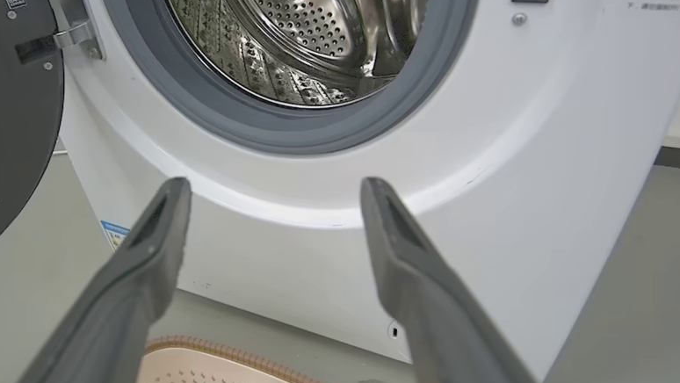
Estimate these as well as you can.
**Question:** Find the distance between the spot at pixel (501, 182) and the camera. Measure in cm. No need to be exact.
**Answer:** Roughly 37 cm from the viewpoint.

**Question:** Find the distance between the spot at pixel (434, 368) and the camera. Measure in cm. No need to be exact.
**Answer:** Roughly 8 cm from the viewpoint.

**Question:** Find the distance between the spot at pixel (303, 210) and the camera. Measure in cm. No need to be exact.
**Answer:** Roughly 48 cm from the viewpoint.

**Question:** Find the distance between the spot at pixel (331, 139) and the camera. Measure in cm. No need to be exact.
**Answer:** Roughly 42 cm from the viewpoint.

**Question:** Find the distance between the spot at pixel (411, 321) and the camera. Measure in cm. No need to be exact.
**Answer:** Roughly 9 cm from the viewpoint.

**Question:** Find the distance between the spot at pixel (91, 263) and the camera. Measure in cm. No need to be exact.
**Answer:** Roughly 74 cm from the viewpoint.

